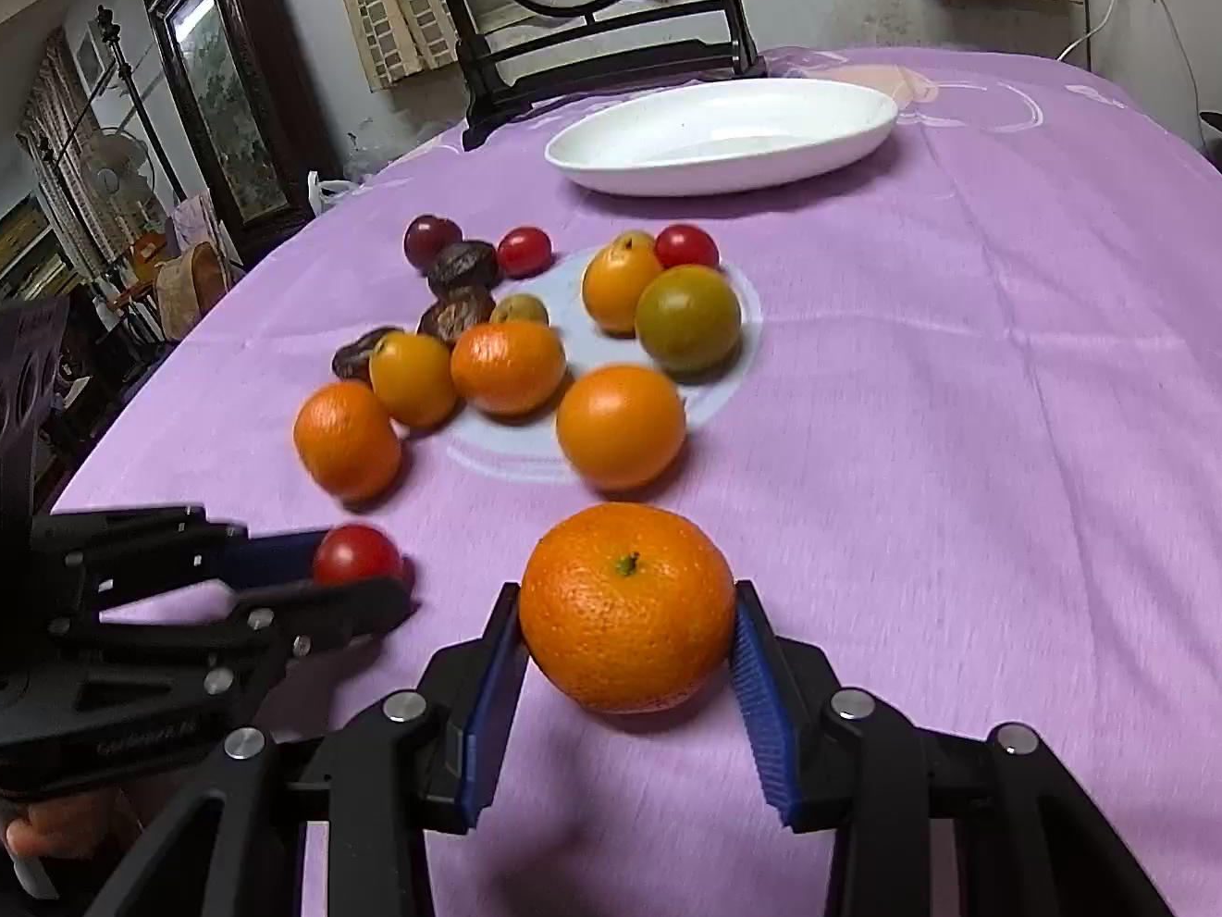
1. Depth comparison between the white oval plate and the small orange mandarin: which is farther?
white oval plate
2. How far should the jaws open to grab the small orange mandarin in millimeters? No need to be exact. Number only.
41
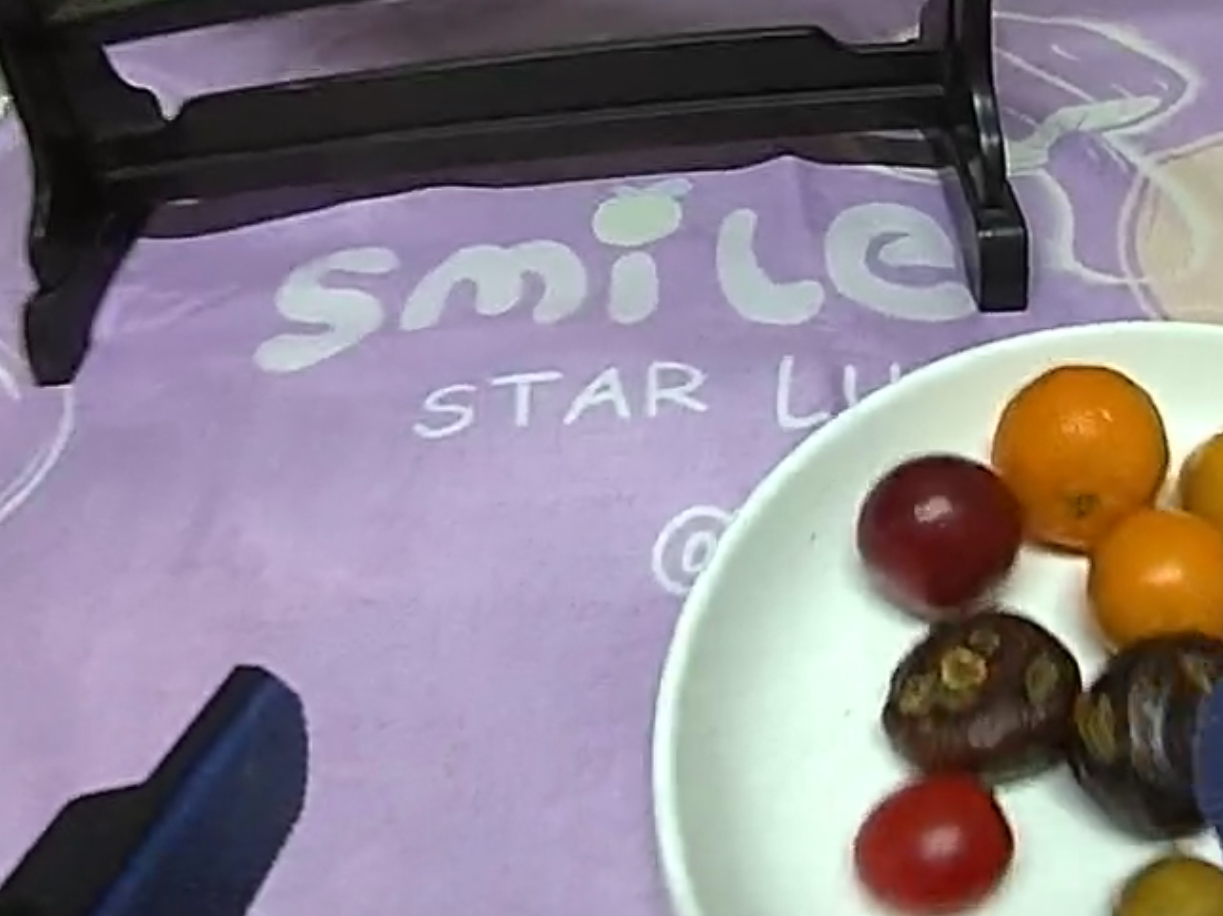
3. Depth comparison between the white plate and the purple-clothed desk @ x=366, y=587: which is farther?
purple-clothed desk
